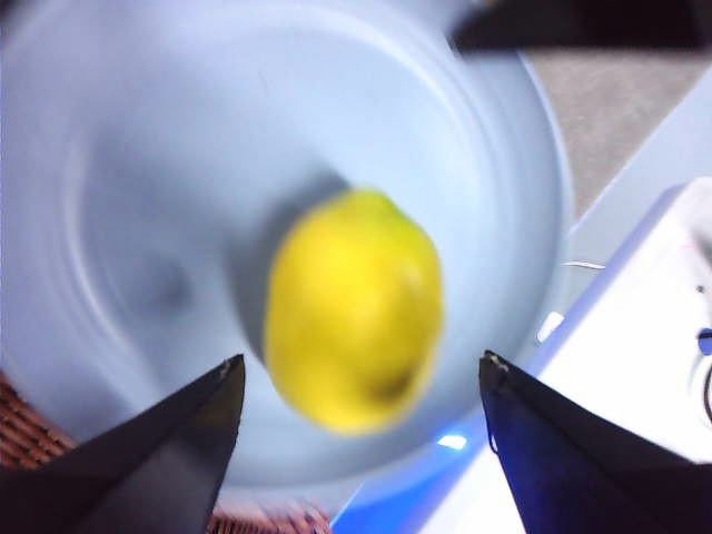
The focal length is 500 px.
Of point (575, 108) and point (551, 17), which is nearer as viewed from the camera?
point (551, 17)

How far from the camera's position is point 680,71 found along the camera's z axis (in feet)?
1.278

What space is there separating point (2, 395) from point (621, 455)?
226 millimetres

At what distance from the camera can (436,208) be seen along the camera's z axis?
275 millimetres

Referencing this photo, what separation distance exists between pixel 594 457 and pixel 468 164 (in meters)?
0.231

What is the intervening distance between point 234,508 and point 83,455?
6.49 inches

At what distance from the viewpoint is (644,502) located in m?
0.067

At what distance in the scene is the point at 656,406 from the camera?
340mm

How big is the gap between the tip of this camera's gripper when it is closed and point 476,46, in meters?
0.152

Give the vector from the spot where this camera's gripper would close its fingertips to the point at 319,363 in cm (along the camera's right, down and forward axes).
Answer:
(-1.7, 1.0, 6.0)

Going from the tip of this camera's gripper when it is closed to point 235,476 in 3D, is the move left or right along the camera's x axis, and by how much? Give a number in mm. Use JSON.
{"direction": "left", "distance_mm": 58}

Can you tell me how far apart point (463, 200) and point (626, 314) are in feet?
0.488

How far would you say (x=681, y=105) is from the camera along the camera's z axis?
0.386m

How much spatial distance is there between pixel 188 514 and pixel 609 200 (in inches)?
13.40

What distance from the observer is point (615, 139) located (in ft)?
1.183

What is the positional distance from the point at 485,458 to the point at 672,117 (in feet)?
0.947

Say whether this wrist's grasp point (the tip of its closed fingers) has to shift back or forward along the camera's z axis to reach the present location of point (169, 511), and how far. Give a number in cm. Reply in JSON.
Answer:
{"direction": "back", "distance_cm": 4.5}

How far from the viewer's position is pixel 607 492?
75 millimetres

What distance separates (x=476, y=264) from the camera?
29.9cm

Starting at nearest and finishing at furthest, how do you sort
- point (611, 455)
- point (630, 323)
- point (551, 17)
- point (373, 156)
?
point (611, 455) → point (551, 17) → point (373, 156) → point (630, 323)

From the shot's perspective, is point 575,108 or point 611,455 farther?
point 575,108

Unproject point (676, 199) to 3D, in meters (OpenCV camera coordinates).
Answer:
(0.229, -0.050, 0.372)

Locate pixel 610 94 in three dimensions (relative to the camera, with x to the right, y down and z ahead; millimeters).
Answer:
(176, -124, 364)

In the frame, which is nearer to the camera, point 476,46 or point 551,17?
point 551,17

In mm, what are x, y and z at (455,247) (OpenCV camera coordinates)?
(52, -11, 287)

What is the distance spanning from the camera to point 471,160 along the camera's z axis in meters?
0.294

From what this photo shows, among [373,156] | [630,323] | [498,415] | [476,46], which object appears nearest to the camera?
[498,415]
